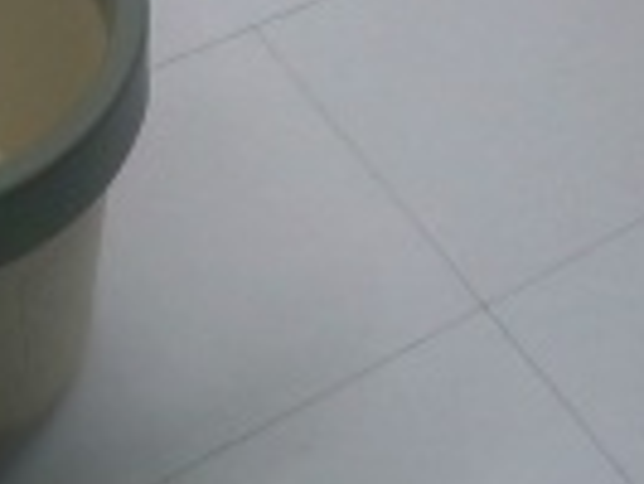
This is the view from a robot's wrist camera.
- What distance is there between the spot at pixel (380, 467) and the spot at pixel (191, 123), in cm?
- roughly 9.3 centimetres
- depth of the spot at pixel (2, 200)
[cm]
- Depth: 12.5 centimetres.
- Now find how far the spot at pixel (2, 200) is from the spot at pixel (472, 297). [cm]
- About 13.2 centimetres apart.
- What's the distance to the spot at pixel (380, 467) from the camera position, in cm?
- About 20.9 centimetres from the camera.
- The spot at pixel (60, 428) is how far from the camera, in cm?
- Around 20.0 centimetres.
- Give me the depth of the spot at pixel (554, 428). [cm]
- Somewhere near 22.1 centimetres.
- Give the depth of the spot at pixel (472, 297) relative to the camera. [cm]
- It's 23.5 centimetres away.
